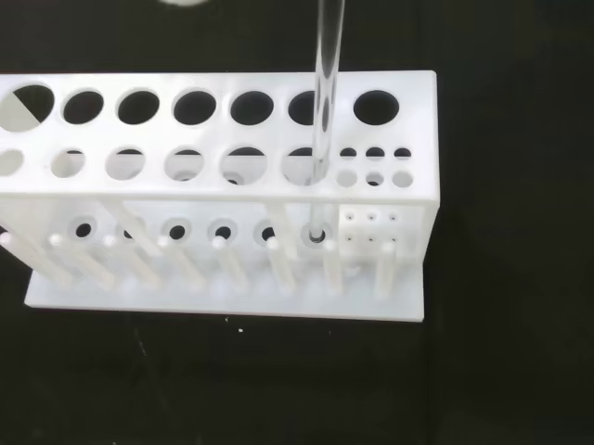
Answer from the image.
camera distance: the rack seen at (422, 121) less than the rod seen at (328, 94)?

Nope

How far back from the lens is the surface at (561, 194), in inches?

The surface at (561, 194) appears at a camera distance of 13.3 in.

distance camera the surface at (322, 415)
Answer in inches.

The estimated depth of the surface at (322, 415) from the camera is 11.7 in.

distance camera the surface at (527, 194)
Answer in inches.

Seen from the camera, the surface at (527, 194) lies at a depth of 13.4 in.

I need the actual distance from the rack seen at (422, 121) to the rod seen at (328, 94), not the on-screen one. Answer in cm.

The straight-line distance between the rack seen at (422, 121) and the rod seen at (328, 94) is 7.2 cm.

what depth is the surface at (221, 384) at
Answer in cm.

Looking through the camera, the surface at (221, 384) is about 30.8 cm away.

